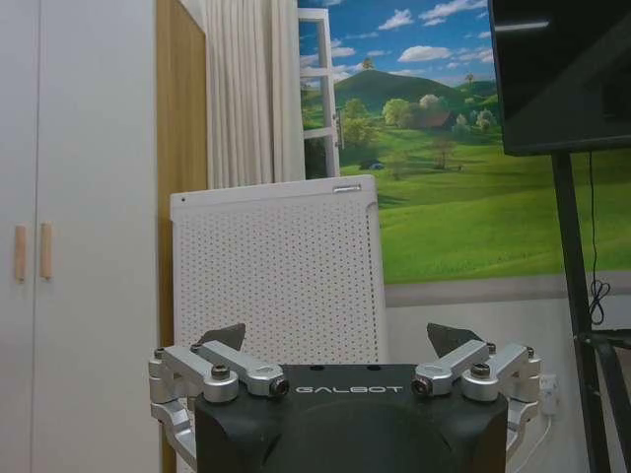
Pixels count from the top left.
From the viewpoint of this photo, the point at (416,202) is 57 inches away.
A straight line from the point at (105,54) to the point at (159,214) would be 20 inches long.
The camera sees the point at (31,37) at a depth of 46 inches.
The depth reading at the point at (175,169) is 47 inches.
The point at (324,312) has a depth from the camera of 37 inches.
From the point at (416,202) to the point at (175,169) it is 33 inches.
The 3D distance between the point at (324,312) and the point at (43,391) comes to 33 inches.
